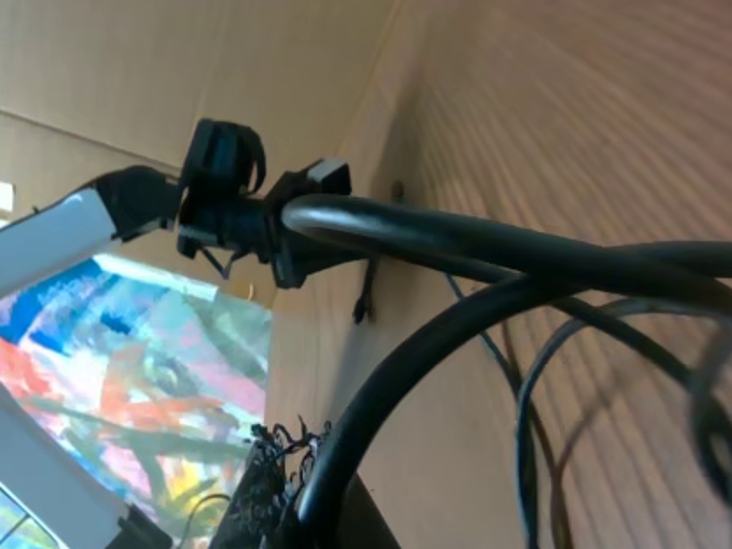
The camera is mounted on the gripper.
[request] Compute the depth of the point at <109, 69> in camera coordinates.
(A) 123.4 cm
(B) 31.2 cm
(C) 78.0 cm
(D) 49.3 cm
[reply] C
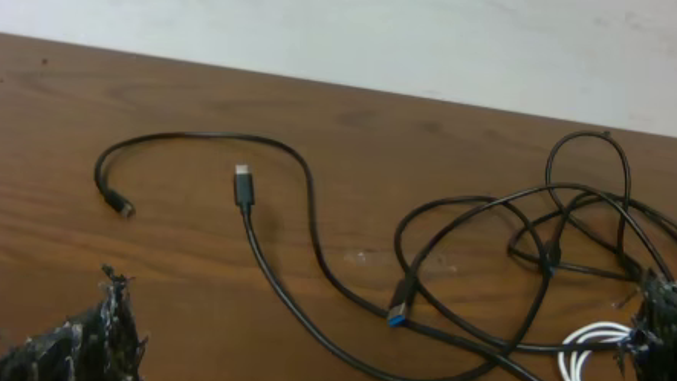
[request] Compute the depth of the point at <228, 329> in camera coordinates.
(A) 15.7 cm
(B) 29.5 cm
[reply] B
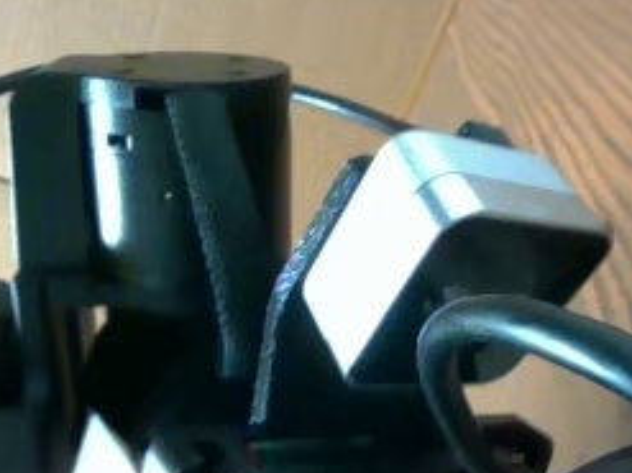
[request] Compute the depth of the point at <436, 62> in camera coordinates.
(A) 33.0 cm
(B) 144.8 cm
(C) 69.1 cm
[reply] C
